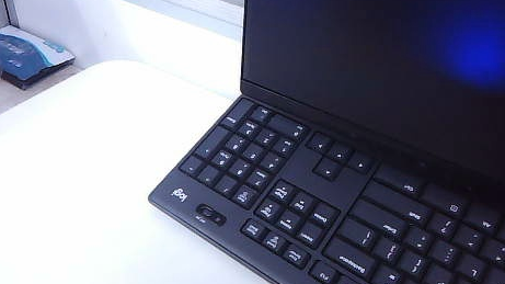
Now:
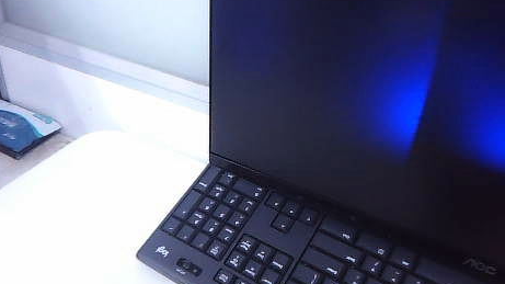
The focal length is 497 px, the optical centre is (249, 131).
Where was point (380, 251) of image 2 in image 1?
[453, 208]
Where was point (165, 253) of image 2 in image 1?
[183, 197]
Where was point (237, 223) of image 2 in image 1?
[271, 166]
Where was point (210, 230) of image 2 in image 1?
[238, 173]
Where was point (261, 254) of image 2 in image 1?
[300, 205]
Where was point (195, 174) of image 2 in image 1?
[223, 109]
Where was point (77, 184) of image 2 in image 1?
[85, 116]
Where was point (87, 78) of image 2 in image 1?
out of view
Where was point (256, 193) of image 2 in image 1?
[296, 132]
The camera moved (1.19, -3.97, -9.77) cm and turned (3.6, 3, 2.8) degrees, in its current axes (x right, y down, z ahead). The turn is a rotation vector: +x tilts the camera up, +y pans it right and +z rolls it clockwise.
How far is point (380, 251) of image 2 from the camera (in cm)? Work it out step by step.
Same point in image 1: (453, 208)
Lens distortion: small
Corrected for the turn = (453, 208) rotated by (-3.6, -3, -2.8) degrees = (429, 229)
Shift in x = 429 - 380 = 49 px
Pixels from centre = 429 - 249 = 180 px
Depth = (focal length × move right - pixels from centre × move ahead) / shift = (497 × 1.19 - 180 × (-9.77)) / 49 = (591.43 - (-1758.6)) / 49 = 2350.03 / 49 = 48.0 cm
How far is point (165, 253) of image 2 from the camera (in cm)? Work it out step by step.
Same point in image 1: (183, 197)
Lens distortion: small
Corrected for the turn = (183, 197) rotated by (-3.6, -3, -2.8) degrees = (160, 234)
Shift in y = 234 - 253 = -19 px
Pixels from centre = 234 - 131 = 103 px
Depth = (focal length × move down - pixels from centre × move ahead) / shift = (497 × (-3.97) - 103 × (-9.77)) / (-19) = (-1973.09 - (-1006.31)) / (-19) = -966.78 / (-19) = 50.9 cm
